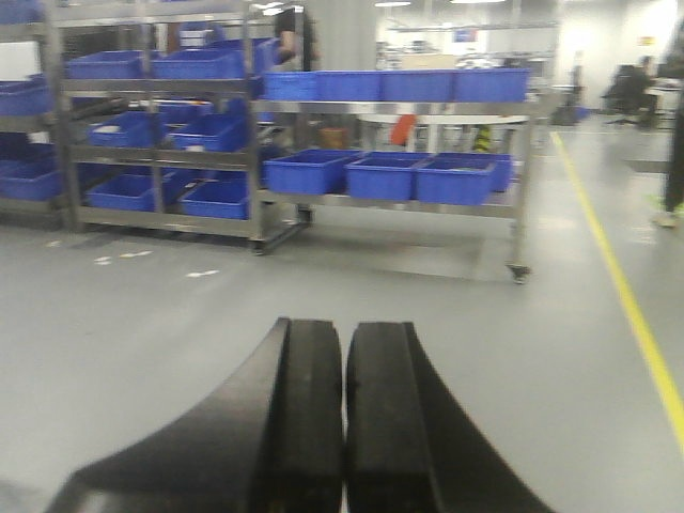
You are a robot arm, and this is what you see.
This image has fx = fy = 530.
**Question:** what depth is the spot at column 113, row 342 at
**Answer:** 6.6 feet

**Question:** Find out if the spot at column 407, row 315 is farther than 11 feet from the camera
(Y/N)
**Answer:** N

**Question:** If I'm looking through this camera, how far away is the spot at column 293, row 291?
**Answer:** 8.1 feet

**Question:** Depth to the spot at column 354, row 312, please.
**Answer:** 7.6 feet

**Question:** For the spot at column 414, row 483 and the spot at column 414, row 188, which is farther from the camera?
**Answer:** the spot at column 414, row 188

